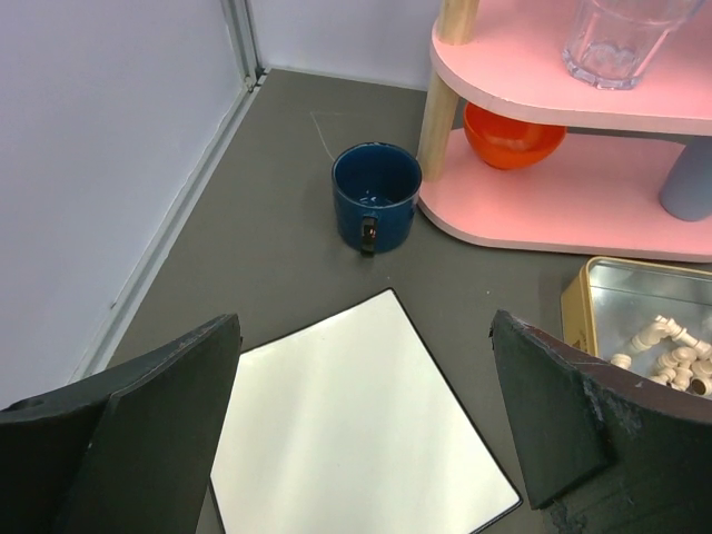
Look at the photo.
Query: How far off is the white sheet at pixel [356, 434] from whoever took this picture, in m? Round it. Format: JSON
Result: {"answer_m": 0.37}
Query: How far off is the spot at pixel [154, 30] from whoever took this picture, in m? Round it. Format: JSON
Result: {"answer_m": 0.46}
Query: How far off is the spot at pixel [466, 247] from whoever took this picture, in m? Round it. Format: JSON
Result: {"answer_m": 0.48}
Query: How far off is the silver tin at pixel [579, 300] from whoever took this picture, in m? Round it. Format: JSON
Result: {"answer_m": 0.41}
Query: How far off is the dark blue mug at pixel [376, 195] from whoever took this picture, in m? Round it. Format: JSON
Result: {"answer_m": 0.49}
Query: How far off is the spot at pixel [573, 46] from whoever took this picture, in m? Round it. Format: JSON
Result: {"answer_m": 0.34}
